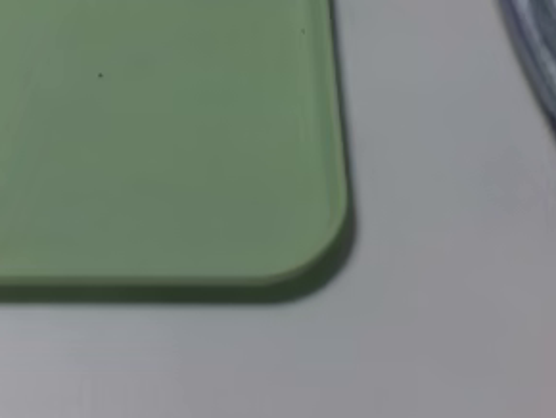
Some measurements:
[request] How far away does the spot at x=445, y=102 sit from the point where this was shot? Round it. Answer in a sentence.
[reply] The depth is 41 centimeters.
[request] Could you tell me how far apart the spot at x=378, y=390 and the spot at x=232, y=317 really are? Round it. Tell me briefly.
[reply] Around 5 centimeters.
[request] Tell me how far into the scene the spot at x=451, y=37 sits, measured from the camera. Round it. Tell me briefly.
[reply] 43 centimeters from the camera.
